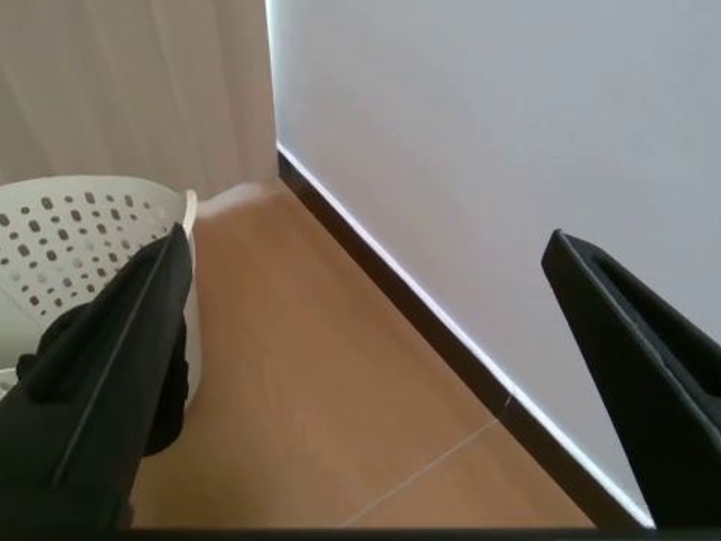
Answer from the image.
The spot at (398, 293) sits 96.3 centimeters from the camera.
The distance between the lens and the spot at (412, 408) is 84.2 centimeters.
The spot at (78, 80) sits 84.1 centimeters from the camera.
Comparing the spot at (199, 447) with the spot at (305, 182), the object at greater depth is the spot at (305, 182).
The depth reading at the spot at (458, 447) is 79.7 centimeters.
